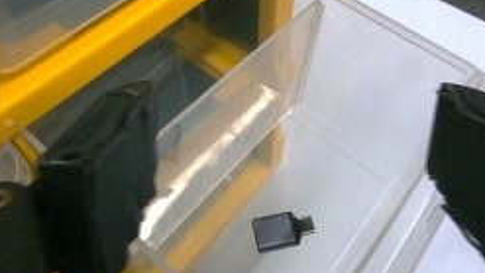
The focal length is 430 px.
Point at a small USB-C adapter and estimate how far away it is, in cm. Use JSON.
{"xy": [279, 228], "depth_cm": 18.7}
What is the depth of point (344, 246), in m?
0.30
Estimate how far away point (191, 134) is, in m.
0.15
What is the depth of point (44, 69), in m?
0.12
